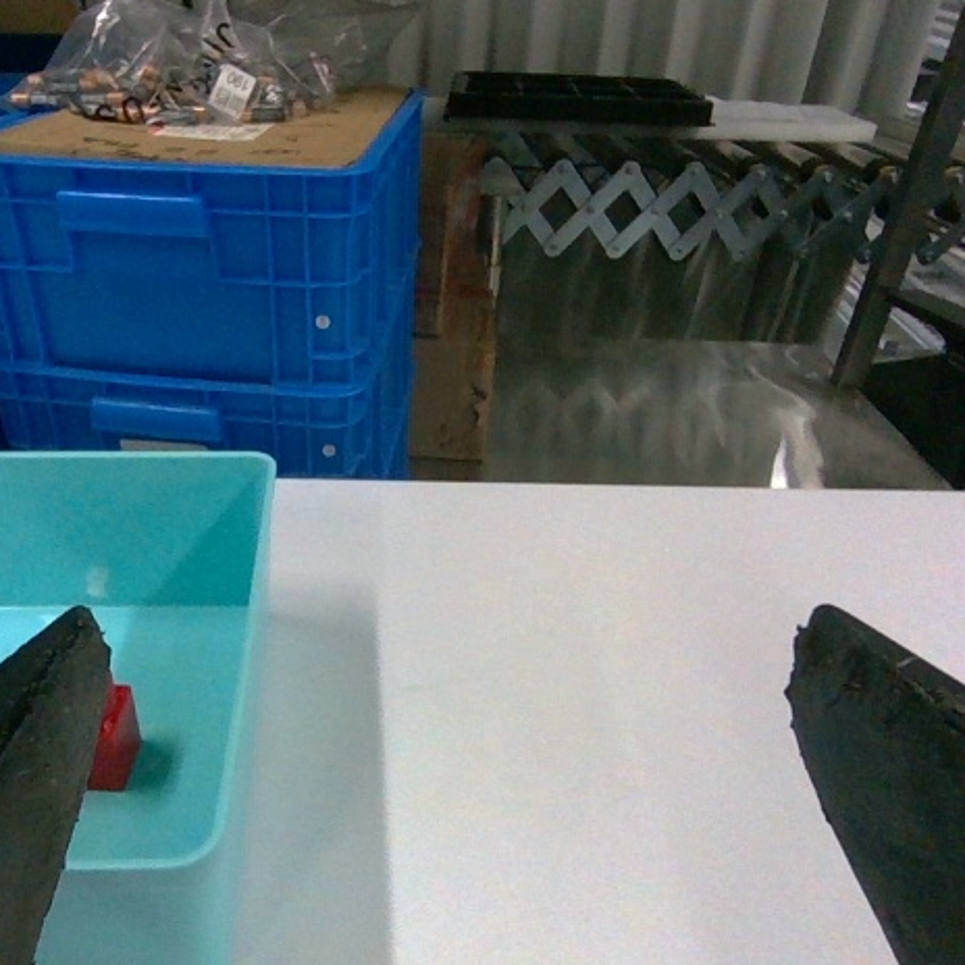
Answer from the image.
<question>How far is the red block from my fingertips? Answer in cm. Just the number.</question>
<answer>29.8</answer>
